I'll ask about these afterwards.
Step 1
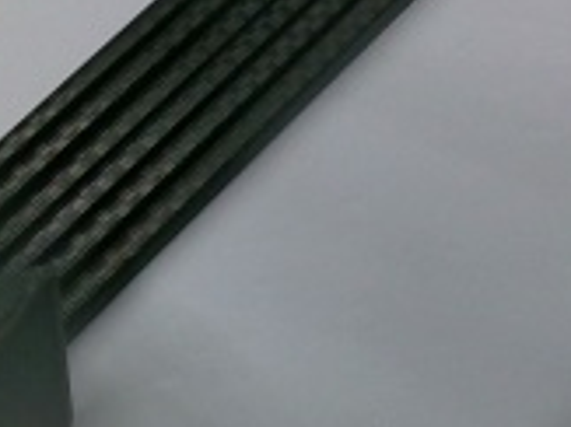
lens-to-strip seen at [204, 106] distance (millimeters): 126
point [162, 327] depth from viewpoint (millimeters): 109
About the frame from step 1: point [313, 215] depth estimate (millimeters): 118
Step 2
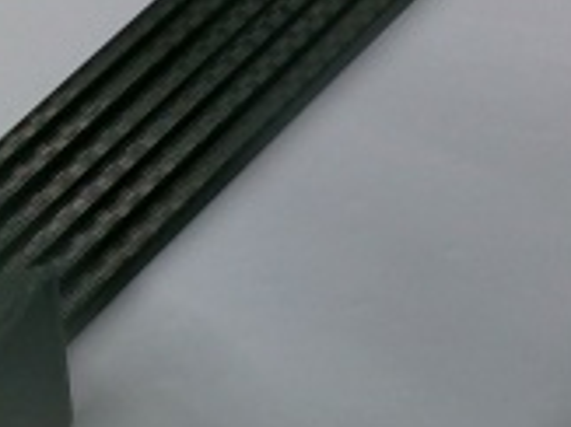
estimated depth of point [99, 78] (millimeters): 130
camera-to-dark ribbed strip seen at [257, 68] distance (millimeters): 130
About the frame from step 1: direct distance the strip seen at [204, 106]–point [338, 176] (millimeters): 25
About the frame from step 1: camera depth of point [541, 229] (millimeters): 116
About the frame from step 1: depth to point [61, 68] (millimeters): 135
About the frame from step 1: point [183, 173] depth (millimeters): 120
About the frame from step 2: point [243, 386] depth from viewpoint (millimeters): 104
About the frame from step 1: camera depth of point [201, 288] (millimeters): 112
